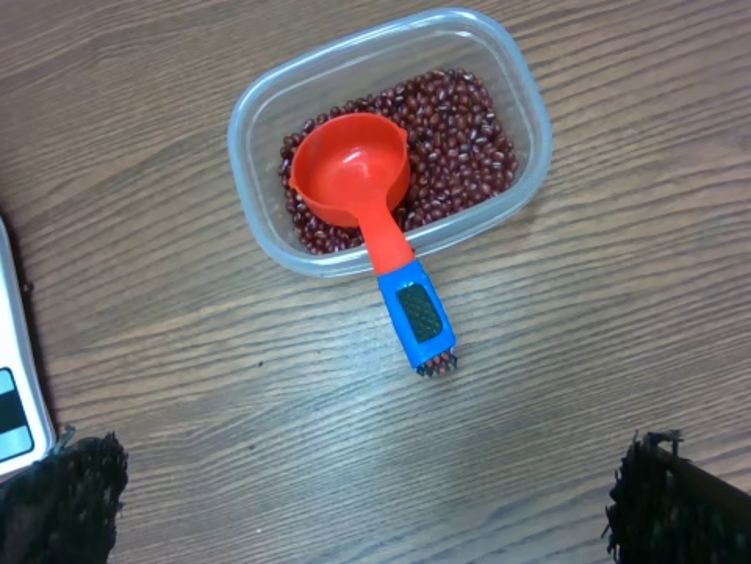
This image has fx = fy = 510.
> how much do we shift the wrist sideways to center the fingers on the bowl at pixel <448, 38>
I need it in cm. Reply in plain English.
My estimate is 4 centimeters right.
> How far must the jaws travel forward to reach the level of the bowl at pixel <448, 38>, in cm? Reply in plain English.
Roughly 23 centimeters.
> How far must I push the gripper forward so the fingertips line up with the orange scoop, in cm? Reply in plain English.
Around 23 centimeters to go.
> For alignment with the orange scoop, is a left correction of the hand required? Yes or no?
yes
